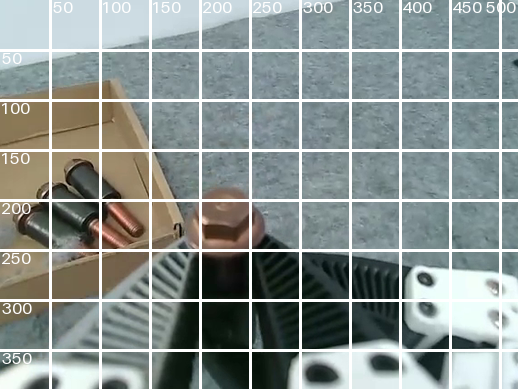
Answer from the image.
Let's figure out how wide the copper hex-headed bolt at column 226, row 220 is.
about 20 mm
